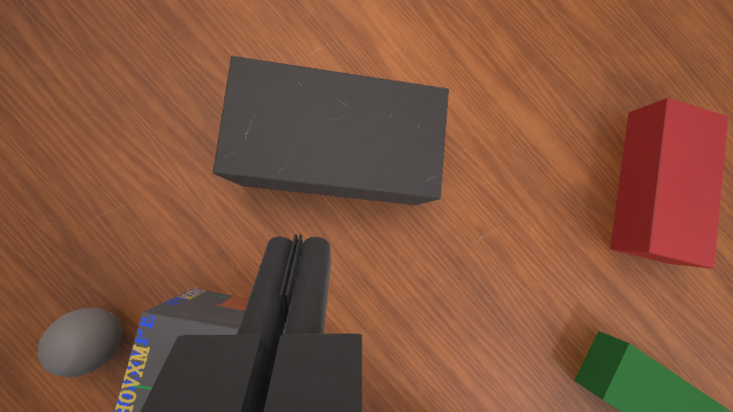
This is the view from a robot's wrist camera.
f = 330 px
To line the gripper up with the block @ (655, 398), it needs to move 23.3 cm right.
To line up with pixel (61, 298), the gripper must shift left.
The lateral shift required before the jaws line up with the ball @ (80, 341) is 14.6 cm left.
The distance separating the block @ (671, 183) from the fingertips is 29.1 cm.
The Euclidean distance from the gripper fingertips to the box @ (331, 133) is 9.8 cm.
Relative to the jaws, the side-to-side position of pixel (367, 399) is 2.2 cm right.
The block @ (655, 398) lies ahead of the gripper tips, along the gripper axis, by 2.1 cm.
